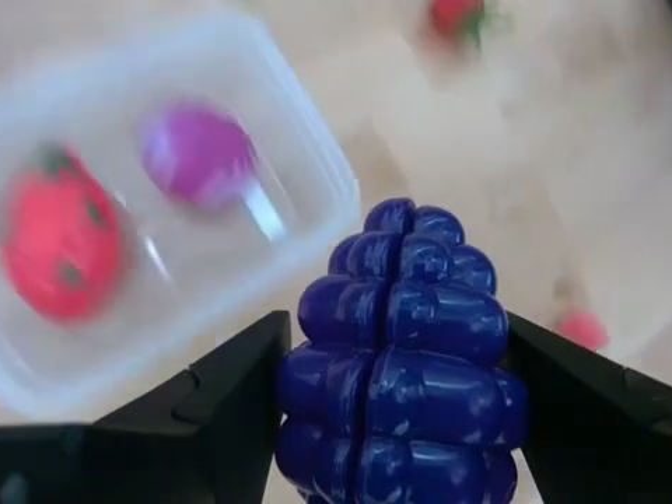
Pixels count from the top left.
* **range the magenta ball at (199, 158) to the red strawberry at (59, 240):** 66mm.
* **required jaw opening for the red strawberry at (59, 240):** 60mm.
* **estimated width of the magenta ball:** 51mm.
